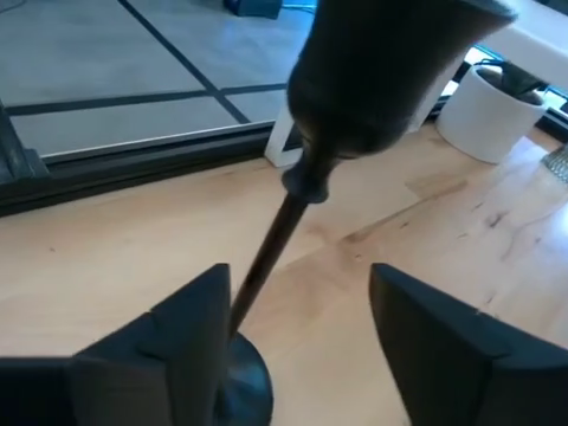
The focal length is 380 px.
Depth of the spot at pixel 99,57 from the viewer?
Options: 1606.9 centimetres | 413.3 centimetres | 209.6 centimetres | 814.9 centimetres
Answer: 209.6 centimetres
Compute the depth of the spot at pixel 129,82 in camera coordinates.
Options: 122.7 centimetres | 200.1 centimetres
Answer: 200.1 centimetres
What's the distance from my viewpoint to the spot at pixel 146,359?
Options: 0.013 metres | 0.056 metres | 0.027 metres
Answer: 0.056 metres
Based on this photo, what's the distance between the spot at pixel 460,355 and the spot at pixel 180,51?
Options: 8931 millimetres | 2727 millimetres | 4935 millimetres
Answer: 2727 millimetres
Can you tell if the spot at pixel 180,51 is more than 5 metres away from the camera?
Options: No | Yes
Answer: No
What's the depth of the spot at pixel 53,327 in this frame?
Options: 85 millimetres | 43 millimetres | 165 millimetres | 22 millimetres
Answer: 165 millimetres
